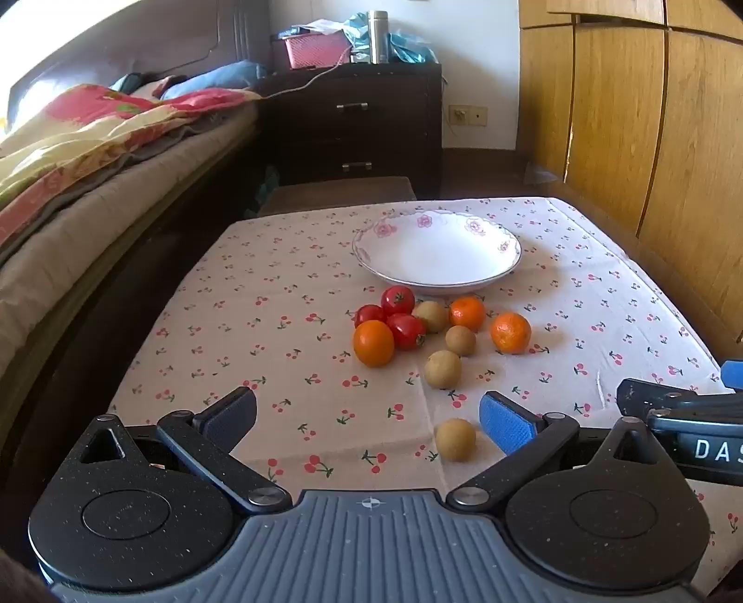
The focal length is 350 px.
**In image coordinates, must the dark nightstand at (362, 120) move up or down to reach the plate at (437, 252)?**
Down.

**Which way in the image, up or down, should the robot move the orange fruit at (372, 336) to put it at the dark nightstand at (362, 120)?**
Up.

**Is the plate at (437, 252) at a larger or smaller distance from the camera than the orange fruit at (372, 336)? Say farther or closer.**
Farther.

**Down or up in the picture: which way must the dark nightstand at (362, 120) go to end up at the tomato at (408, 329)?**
Down.

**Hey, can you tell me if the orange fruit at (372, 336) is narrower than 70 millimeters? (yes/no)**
Yes.

